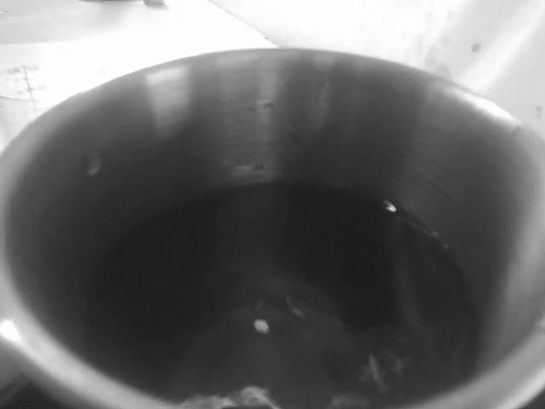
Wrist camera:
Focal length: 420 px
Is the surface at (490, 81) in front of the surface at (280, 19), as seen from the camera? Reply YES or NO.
YES
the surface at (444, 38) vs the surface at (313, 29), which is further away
the surface at (313, 29)
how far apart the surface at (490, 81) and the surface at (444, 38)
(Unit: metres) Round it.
0.11m
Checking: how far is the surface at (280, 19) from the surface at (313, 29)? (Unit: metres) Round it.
0.17m
